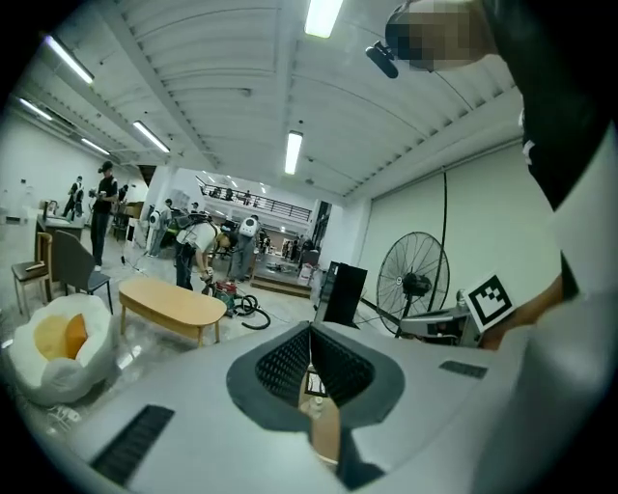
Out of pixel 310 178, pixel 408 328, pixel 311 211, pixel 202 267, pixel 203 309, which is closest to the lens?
pixel 408 328

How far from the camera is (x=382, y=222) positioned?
2587 millimetres

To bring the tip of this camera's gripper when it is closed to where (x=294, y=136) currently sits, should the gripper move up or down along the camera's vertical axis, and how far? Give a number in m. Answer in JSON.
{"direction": "up", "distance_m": 1.567}

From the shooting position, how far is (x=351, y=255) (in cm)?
312.0

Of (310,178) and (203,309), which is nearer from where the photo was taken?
(203,309)

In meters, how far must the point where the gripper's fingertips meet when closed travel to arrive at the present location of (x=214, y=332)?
1.816

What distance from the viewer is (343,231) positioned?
384.9 centimetres

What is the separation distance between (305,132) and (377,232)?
2.207 meters

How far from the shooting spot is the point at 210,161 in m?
3.067

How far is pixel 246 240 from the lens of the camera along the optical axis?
9.872 ft

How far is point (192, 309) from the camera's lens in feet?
2.991

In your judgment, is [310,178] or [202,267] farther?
[310,178]

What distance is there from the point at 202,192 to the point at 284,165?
3.742 metres

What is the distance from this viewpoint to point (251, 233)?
114.60 inches

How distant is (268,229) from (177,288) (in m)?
4.387

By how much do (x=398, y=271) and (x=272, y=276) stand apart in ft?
10.855

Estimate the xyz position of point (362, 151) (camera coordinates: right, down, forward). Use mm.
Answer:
(918, -1618, 2097)

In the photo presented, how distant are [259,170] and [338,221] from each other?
271.7 cm

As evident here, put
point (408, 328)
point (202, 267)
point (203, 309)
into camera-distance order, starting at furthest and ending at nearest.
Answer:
point (202, 267) > point (203, 309) > point (408, 328)

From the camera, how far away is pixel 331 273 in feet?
6.380

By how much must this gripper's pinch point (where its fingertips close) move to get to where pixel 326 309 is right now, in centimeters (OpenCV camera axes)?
(23.2, 72.1, 163.9)

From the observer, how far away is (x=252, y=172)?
3.623 m

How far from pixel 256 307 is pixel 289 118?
2.840 metres

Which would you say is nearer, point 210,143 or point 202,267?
point 202,267

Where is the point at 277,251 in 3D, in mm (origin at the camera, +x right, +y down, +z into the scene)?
(-1135, 122, 5390)

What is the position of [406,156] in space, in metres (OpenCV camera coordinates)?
(1.509, -1.409, 1.770)

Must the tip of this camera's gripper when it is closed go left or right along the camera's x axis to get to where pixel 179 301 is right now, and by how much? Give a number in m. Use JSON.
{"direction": "left", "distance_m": 1.066}
